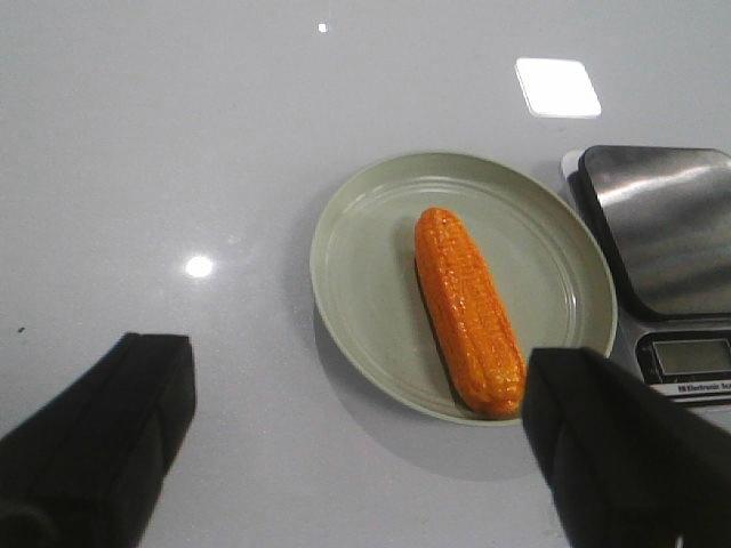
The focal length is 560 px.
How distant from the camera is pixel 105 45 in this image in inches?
17.47

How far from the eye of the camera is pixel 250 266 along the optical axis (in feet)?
1.18

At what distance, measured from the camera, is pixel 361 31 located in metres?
0.50

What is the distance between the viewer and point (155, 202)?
0.37m

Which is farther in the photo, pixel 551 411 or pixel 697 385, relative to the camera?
pixel 697 385

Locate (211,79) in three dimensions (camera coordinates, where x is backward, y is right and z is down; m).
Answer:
(-0.442, -0.121, -0.133)

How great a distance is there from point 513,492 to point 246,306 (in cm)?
18.8

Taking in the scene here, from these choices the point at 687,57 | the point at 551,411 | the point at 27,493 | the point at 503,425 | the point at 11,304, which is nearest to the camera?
the point at 27,493

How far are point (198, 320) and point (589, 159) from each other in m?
0.29

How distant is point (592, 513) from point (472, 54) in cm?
49.1

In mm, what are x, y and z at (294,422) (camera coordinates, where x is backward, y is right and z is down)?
(-313, -40, 97)

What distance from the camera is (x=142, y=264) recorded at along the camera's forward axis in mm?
349

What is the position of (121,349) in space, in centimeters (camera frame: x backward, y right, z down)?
(-9.9, -4.3, 1.8)

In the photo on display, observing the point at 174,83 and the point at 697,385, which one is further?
the point at 174,83

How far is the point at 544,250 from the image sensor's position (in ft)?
1.30

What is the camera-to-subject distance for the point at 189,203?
37.8cm

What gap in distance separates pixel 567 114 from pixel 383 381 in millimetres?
307

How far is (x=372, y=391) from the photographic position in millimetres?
329

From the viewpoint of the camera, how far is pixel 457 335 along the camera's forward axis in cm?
31.5

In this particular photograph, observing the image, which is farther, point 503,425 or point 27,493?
point 503,425

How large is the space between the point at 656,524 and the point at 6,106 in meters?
0.46

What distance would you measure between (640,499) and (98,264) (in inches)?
13.32

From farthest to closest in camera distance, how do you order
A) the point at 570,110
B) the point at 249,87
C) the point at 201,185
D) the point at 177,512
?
the point at 570,110 > the point at 249,87 > the point at 201,185 > the point at 177,512
